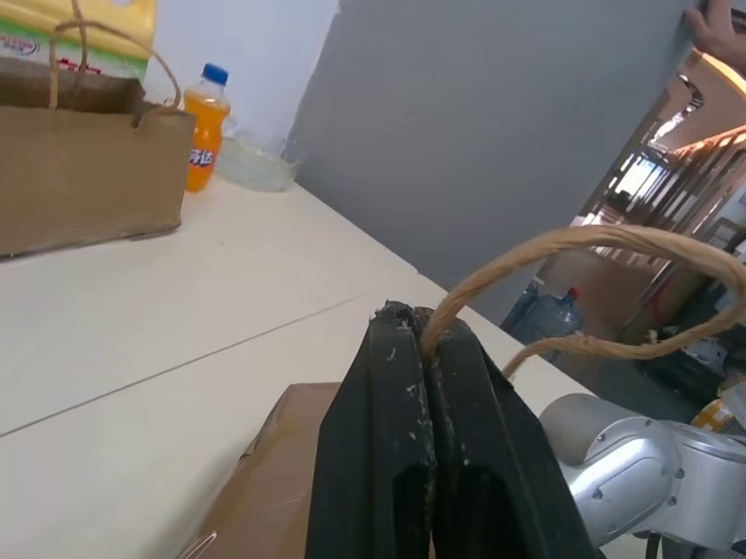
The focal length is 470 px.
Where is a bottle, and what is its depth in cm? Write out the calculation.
Position in the image: (205, 101)
Edge pixels: (206, 64), (209, 178)
Apparent span = sqrt((209 - 206)^2 + (178 - 64)^2) = 114 px
Actual span: about 13.7 cm
Distance from the camera = focal length * actual span / apparent span = 470 * 13.7 / 114 = 56.5 cm
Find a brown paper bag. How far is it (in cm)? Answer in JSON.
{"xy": [65, 156], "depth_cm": 34.8}
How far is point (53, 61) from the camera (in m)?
0.317
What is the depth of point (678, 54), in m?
0.631
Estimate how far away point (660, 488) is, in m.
0.223
